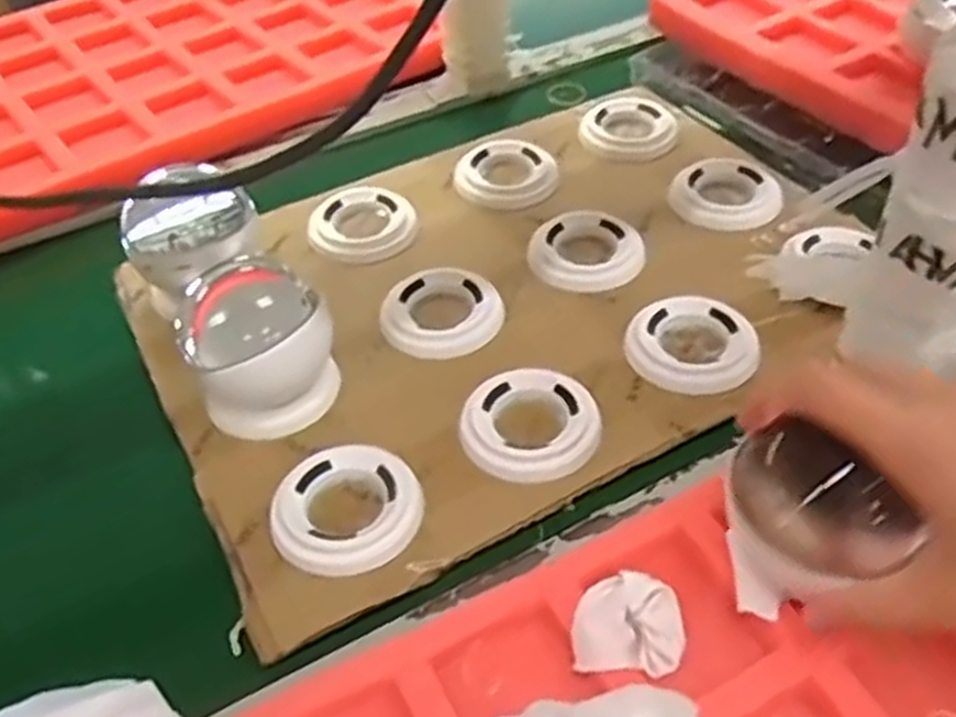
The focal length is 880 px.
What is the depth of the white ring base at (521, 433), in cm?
45.7
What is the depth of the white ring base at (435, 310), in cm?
52.0
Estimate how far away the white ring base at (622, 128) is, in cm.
65.8
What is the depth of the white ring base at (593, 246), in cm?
55.4
